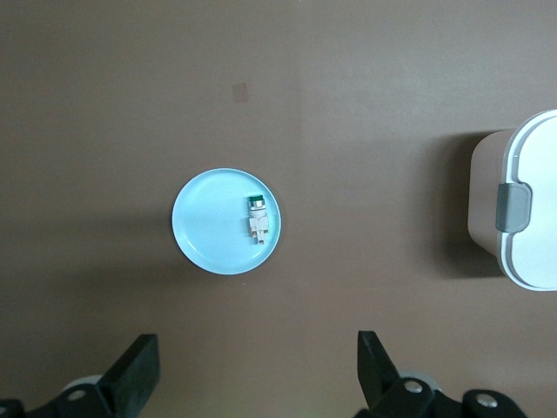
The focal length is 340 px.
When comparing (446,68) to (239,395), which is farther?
(239,395)

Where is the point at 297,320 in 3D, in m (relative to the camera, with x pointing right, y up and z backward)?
(0.029, -0.197, -0.618)

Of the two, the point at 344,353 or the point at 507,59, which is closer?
the point at 507,59

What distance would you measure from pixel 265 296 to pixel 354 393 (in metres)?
0.262

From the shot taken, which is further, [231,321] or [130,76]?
[231,321]

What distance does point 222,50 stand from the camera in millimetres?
535

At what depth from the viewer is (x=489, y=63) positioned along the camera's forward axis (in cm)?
53.5

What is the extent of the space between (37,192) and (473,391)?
682 mm

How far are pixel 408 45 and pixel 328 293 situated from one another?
433 mm

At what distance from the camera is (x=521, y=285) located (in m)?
0.452

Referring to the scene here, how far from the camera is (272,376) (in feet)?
2.097

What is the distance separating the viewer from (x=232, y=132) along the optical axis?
0.558 meters

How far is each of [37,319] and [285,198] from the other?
0.512 meters

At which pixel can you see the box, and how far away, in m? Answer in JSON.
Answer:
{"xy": [531, 219], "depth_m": 0.428}

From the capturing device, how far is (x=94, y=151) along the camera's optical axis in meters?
0.565

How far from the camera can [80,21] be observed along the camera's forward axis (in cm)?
52.8

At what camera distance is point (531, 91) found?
0.542 meters

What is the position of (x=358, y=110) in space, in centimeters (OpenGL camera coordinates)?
(12.6, 16.8, -55.0)
